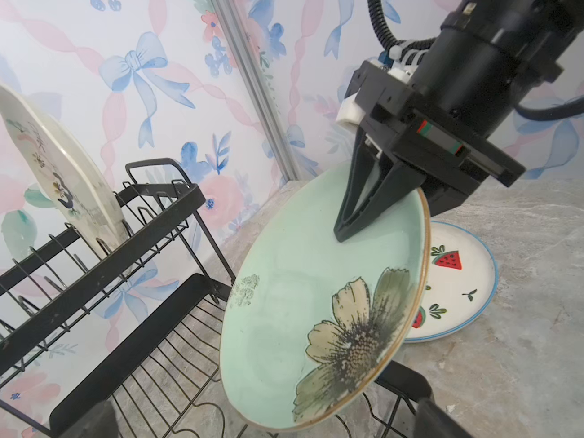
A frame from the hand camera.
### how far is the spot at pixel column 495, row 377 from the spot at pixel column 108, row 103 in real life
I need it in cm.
68.8 cm

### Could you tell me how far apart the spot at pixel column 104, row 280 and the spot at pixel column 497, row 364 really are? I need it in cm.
37.2 cm

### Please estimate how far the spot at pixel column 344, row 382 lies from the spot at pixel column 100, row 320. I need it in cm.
56.5 cm

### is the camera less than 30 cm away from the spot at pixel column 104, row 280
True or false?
true

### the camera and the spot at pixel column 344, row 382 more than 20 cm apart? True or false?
false

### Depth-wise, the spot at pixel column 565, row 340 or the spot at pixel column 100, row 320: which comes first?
the spot at pixel column 565, row 340

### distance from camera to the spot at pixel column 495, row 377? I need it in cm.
29.9 cm

